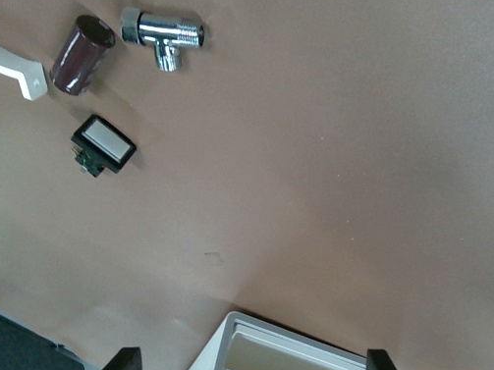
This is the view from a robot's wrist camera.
Suppose the brown cylinder @ (81,54) was accidentally set down in the chrome fitting's spot. To return it, should it go right or left in this view? Answer: left
Someone meant to say 'the right one' of the chrome fitting and the brown cylinder @ (81,54), as the camera sees them, but said 'the left one' by mistake. Which did they intend, the chrome fitting or the brown cylinder @ (81,54)? Answer: the chrome fitting
If the camera pans right, does the black switch leave the frame earlier or later than whatever is at the centre right now? Answer: earlier
Does the black switch fall inside the left half of the frame? Answer: yes
Would a line sliding down from the top of the photo reach the chrome fitting before the black switch? Answer: yes
If objects were handed over in order from the top of the image to the bottom, which of the black switch or the brown cylinder @ (81,54) would be handed over first? Answer: the brown cylinder
